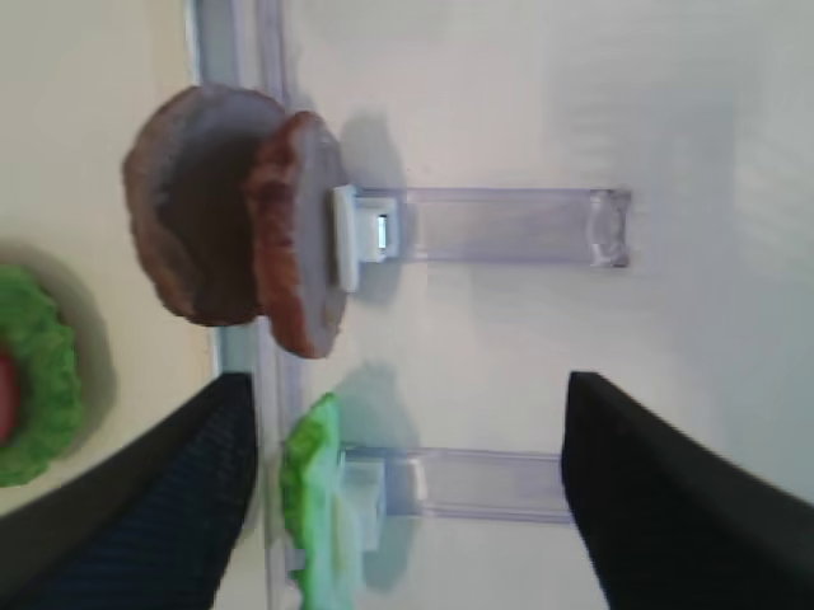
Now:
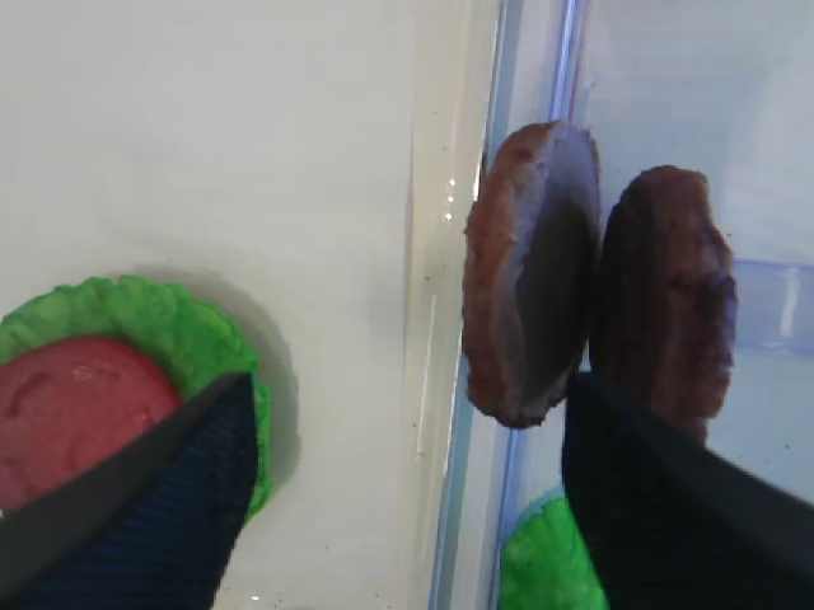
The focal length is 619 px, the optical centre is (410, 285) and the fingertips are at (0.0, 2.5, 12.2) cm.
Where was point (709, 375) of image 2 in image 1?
[276, 256]
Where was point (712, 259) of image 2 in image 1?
[274, 172]
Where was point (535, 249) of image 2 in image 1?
[182, 182]
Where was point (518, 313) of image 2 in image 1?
[166, 230]
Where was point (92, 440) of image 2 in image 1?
out of view
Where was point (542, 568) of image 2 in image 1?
[310, 455]
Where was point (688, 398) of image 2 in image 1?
[271, 278]
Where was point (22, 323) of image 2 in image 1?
out of view
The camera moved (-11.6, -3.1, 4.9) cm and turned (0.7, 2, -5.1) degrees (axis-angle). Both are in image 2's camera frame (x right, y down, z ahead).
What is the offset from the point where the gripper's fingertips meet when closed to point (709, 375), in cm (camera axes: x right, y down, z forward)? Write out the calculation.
Same point in image 1: (276, 256)
Lens distortion: small
Corrected for the turn = (276, 256) rotated by (-0.7, -2, 5.1) degrees = (256, 251)
Disparity in x = 256 − 709 = -453 px
Pixels from centre = 256 − 410 = -154 px
Depth = (focal length × move right − pixels from centre × move ahead) ÷ disparity = (619 × (-11.6) − (-154) × 4.9) ÷ (-453) = (-7180.4 − (-754.6)) ÷ (-453) = -6425.8 ÷ (-453) = 14.2 cm
Right of the camera = (x − centre x) × depth ÷ focal length = (709 − 410) × 14.2 ÷ 619 = 6.9 cm
Down from the camera = (y − centre y) × depth ÷ focal length = (375 − 285) × 14.2 ÷ 619 = 2.1 cm
Offset = (right, down, depth) − fingertips = (6.9, 2.1, 14.2) − (0.0, 2.5, 12.2) = (6.9, -0.4, 2.0) cm
Between the fingers? no
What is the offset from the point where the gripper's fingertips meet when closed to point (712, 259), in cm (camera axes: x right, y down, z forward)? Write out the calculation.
Same point in image 1: (274, 172)
Lens distortion: small
Corrected for the turn = (274, 172) rotated by (-0.7, -2, 5.1) degrees = (262, 166)
Disparity in x = 262 − 712 = -450 px
Pixels from centre = 262 − 410 = -148 px
Depth = (focal length × move right − pixels from centre × move ahead) ÷ disparity = (619 × (-11.6) − (-148) × 4.9) ÷ (-450) = (-7180.4 − (-725.2)) ÷ (-450) = -6455.2 ÷ (-450) = 14.3 cm
Right of the camera = (x − centre x) × depth ÷ focal length = (712 − 410) × 14.3 ÷ 619 = 7.0 cm
Down from the camera = (y − centre y) × depth ÷ focal length = (259 − 285) × 14.3 ÷ 619 = -0.6 cm
Offset = (right, down, depth) − fingertips = (7.0, -0.6, 14.3) − (0.0, 2.5, 12.2) = (7.0, -3.1, 2.1) cm
Between the fingers? no
